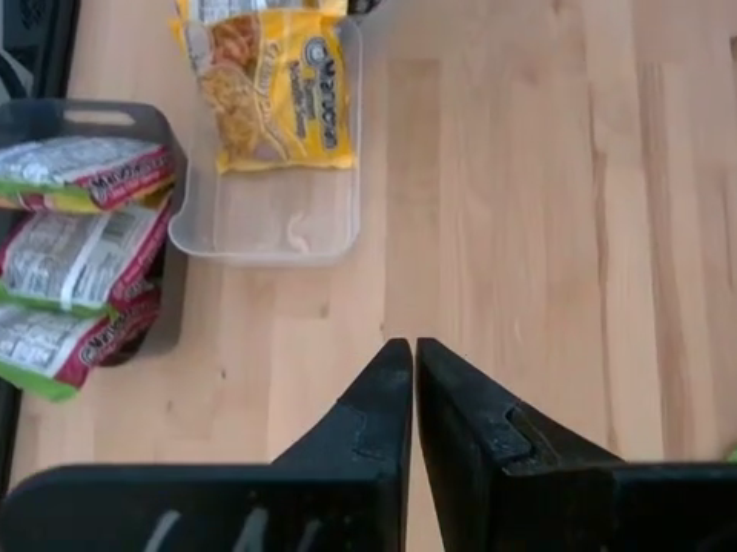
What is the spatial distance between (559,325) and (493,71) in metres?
0.243

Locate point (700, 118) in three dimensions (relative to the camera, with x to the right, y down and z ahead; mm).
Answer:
(310, -147, 459)

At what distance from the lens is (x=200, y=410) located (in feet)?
1.329

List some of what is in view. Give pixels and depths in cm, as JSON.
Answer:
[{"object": "dark grey box", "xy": [106, 114], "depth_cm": 38.8}]

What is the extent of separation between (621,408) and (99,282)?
41.7 centimetres

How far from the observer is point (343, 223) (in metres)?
0.436

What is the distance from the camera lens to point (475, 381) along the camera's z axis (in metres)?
0.083

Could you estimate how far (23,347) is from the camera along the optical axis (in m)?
0.302

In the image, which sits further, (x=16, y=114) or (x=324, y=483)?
(x=16, y=114)

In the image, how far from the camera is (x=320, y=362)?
414mm

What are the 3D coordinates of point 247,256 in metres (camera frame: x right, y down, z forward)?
(-0.103, -0.016, 0.426)

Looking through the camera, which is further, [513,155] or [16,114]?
[513,155]

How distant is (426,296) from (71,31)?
0.409m

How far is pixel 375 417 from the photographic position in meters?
0.069

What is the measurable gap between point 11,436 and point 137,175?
0.238 m

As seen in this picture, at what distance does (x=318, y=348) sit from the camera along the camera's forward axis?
1.363 ft

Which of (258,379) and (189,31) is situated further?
(258,379)

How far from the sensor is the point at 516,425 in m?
0.067
